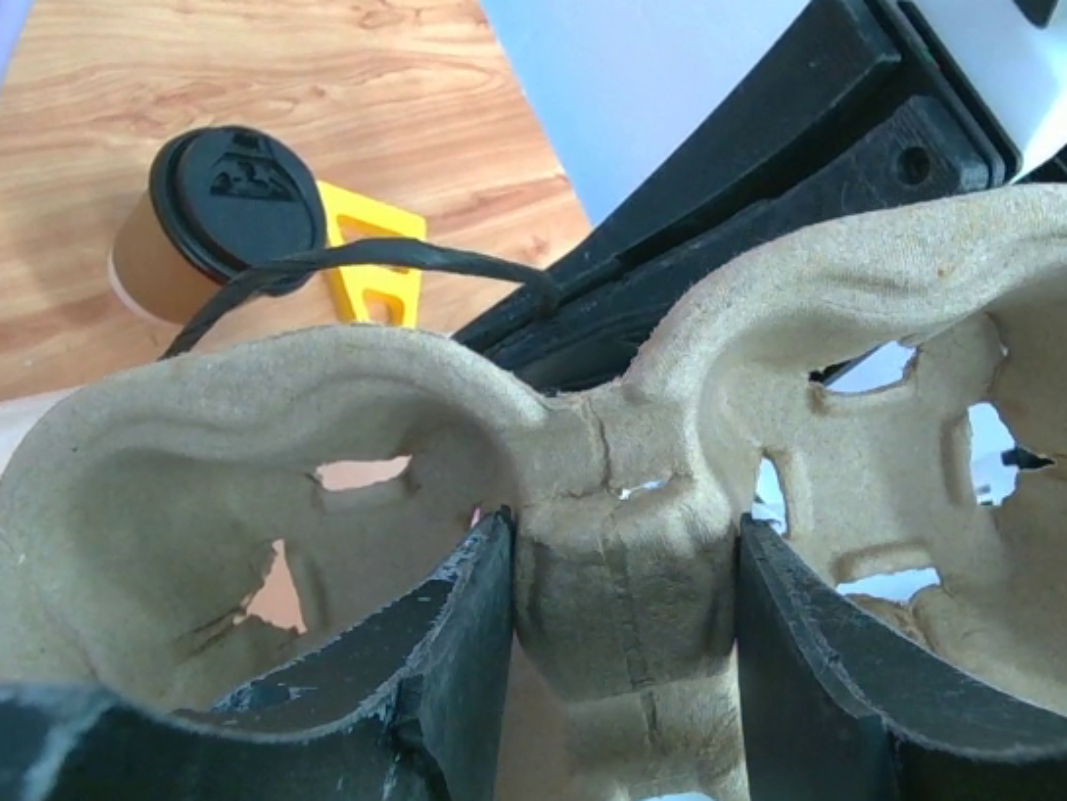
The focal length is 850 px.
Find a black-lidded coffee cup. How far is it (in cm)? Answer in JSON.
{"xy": [226, 214], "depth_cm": 40.8}
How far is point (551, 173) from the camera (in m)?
0.833
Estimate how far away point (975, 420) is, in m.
0.163
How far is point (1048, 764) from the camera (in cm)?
4.1
